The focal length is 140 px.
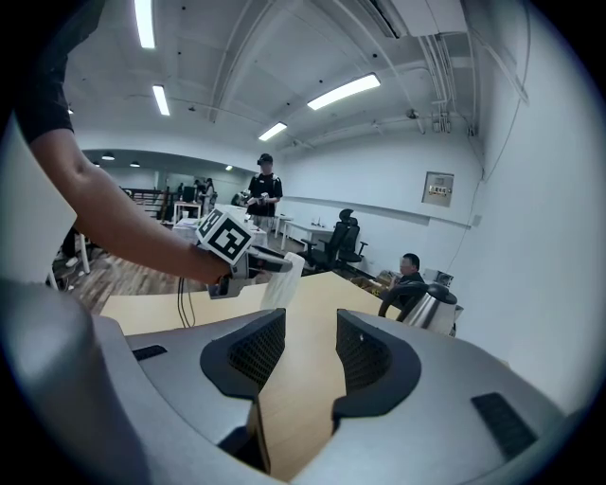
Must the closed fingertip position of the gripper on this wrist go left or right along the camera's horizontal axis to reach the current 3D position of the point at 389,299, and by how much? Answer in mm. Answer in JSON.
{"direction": "right", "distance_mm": 241}

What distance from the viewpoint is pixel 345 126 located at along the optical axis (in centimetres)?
255.3

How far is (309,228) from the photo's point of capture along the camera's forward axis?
281.2 centimetres

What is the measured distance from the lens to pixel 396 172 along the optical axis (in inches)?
88.18

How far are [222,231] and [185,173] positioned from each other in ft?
17.358

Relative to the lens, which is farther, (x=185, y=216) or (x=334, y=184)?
(x=334, y=184)

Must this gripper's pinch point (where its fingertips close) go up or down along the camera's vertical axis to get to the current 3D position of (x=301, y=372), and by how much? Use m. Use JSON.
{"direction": "down", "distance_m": 0.227}

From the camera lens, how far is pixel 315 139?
11.139ft

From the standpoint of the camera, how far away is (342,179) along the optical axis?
317.3 cm

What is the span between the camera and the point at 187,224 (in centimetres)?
104.5

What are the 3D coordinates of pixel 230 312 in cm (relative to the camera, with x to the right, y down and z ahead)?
(-23.0, 20.7, 36.7)

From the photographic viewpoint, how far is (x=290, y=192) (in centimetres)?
487.6

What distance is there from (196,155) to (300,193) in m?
3.526

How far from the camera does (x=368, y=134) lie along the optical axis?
256.3 centimetres

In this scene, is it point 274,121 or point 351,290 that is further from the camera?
point 274,121

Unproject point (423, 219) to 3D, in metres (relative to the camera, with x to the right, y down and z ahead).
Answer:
(1.909, -0.379, 1.975)

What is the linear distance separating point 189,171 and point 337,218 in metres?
4.686

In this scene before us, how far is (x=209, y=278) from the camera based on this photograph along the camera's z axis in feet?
0.758

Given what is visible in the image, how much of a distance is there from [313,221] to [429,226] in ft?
9.128

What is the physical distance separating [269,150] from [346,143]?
2.914m

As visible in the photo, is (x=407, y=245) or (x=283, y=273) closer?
(x=283, y=273)

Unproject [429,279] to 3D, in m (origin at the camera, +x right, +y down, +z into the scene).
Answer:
(1.971, 0.617, 1.878)

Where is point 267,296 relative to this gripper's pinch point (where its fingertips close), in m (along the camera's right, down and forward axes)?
(-0.100, 0.088, 0.247)

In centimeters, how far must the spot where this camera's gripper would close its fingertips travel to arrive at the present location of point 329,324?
37.5

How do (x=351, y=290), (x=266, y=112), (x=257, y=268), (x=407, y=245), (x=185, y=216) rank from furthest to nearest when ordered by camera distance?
(x=266, y=112) > (x=407, y=245) > (x=185, y=216) > (x=351, y=290) > (x=257, y=268)

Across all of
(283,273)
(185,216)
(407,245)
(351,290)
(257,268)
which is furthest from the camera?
(407,245)

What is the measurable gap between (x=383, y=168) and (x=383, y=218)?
996mm
